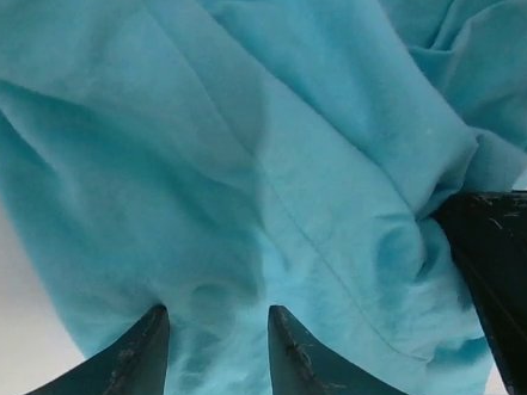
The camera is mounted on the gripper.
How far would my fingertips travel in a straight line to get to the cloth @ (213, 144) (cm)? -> 5.3 centimetres.
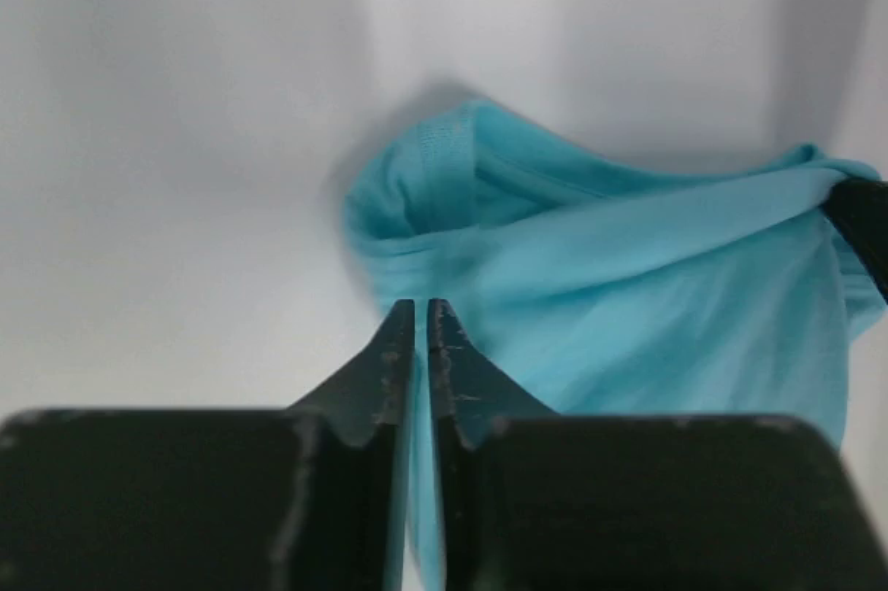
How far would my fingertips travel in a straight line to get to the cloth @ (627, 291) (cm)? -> 10.3 centimetres.
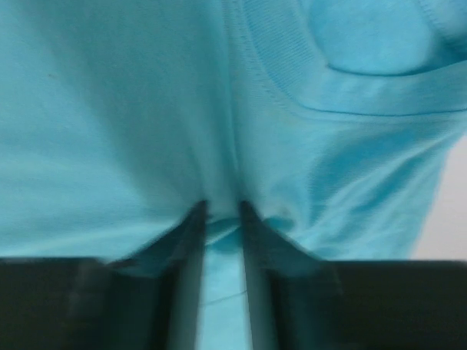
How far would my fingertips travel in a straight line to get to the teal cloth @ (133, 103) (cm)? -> 6.4 centimetres.
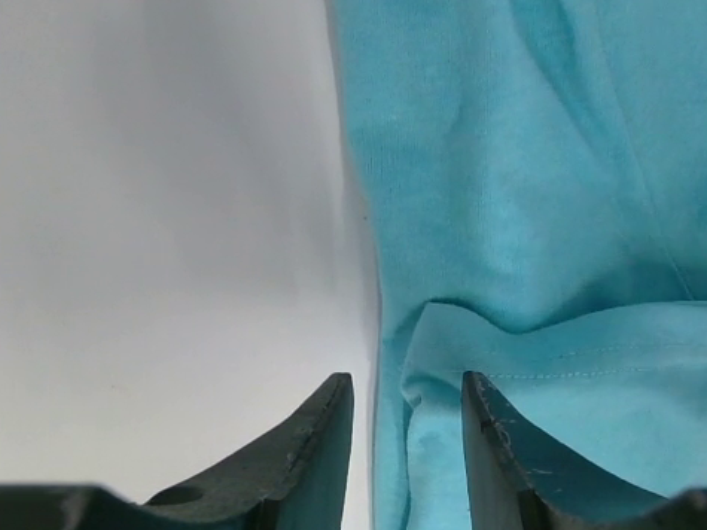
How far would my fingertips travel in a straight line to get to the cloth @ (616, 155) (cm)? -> 8.6 centimetres.
